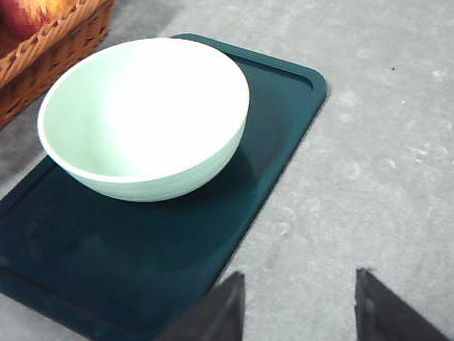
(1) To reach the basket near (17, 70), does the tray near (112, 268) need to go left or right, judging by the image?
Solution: left
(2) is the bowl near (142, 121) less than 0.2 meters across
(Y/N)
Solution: Y
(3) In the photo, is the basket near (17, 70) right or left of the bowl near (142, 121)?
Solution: left
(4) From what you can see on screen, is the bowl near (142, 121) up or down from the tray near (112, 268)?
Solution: up
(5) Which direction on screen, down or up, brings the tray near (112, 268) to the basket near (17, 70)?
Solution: up
